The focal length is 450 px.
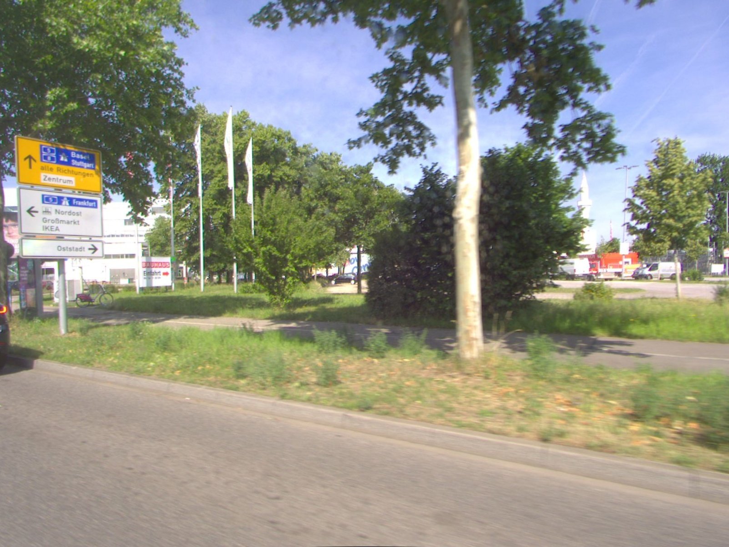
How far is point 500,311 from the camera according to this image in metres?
12.9

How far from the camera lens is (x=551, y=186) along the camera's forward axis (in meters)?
14.1

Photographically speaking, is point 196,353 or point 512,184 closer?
point 196,353

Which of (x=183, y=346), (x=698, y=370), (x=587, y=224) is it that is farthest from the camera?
(x=587, y=224)

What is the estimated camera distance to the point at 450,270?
42.3ft

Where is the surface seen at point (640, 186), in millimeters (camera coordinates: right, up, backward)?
(11086, 3363, -17984)

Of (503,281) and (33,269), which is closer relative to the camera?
(503,281)

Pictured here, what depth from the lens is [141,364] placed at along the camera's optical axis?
746cm

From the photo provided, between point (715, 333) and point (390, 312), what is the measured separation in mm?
8503

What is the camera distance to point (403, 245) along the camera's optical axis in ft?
47.9

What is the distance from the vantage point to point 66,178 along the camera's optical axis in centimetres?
1197

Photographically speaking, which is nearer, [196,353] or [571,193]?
[196,353]

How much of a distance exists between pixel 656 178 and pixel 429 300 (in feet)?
34.0

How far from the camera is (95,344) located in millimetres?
9860

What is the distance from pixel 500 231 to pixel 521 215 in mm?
837

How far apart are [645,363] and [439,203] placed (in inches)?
281

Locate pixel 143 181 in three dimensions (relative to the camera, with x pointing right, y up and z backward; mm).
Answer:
(-6809, 2731, -13866)

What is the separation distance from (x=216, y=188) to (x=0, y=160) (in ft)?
120

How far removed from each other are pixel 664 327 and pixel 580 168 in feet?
14.5

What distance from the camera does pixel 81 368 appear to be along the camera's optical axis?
7558 mm

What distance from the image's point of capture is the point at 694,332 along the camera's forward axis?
9907mm

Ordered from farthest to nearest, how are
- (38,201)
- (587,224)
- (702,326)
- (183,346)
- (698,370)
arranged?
1. (587,224)
2. (38,201)
3. (702,326)
4. (183,346)
5. (698,370)

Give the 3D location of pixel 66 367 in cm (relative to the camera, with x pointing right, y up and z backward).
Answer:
(-525, -159, -785)
